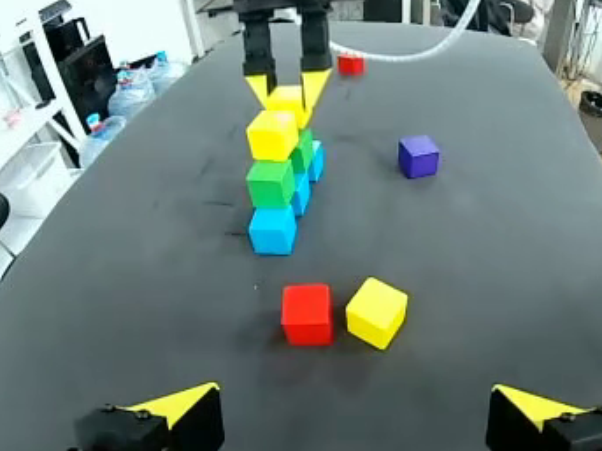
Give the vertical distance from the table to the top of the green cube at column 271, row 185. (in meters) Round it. 0.06
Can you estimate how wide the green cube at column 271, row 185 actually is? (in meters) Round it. 0.04
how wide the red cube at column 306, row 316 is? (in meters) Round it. 0.03
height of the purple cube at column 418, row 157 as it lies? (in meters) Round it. 0.03
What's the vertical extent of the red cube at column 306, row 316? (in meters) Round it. 0.03
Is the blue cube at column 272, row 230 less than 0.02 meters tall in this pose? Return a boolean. false
